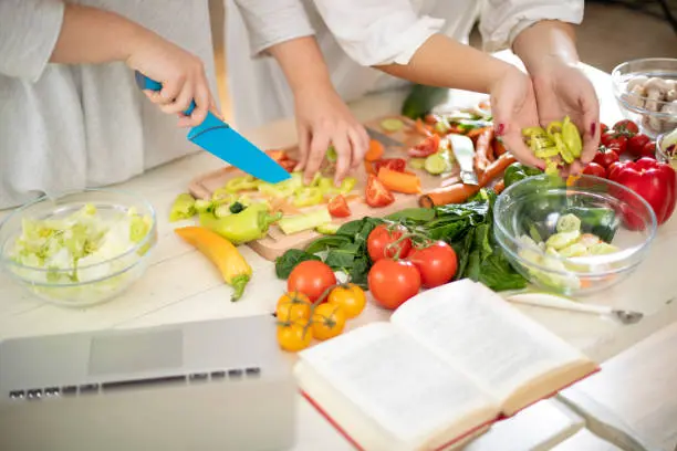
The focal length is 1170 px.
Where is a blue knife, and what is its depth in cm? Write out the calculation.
Pixel: (226, 143)
Endpoints: (135, 76), (281, 180)
Size in pixels = √((281 - 135)² + (180 - 76)²) = 179 px
True size ≈ 23.4 cm
Depth = focal length × true size / size in pixels = 1170 × 23.4 / 179 = 152.9 cm
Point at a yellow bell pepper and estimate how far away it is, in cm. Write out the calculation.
Pixel: (219, 255)
Endpoints: (183, 227), (247, 283)
Size in pixels = √((247 - 183)² + (283 - 227)²) = 85 px
True size ≈ 10.5 cm
Depth = focal length × true size / size in pixels = 1170 × 10.5 / 85 = 144.5 cm
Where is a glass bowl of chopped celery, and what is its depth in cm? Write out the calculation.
Pixel: (573, 232)
Endpoints: (495, 224), (653, 239)
Size in pixels = √((653 - 495)² + (239 - 224)²) = 159 px
True size ≈ 19.6 cm
Depth = focal length × true size / size in pixels = 1170 × 19.6 / 159 = 144.2 cm
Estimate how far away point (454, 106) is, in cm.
181.8
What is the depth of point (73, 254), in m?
1.37
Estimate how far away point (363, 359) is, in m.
1.26
